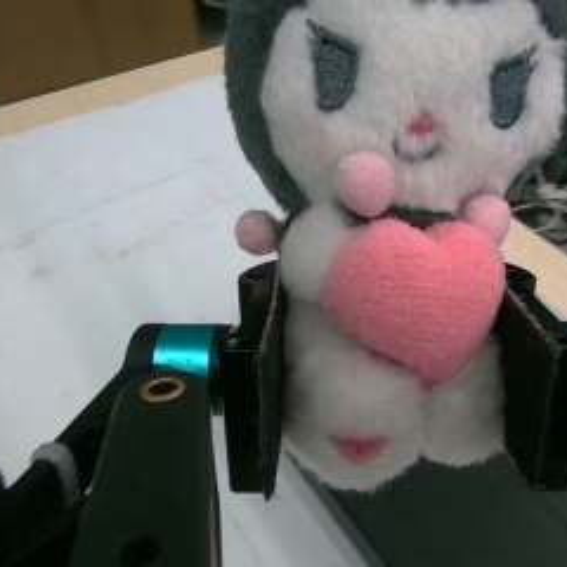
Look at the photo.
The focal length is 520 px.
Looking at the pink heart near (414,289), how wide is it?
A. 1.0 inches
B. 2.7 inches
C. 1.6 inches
A
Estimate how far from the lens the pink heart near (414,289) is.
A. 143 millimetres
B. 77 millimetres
B
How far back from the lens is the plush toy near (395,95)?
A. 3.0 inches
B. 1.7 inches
A
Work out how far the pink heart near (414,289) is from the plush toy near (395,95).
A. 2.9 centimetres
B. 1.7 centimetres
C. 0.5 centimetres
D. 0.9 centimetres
A
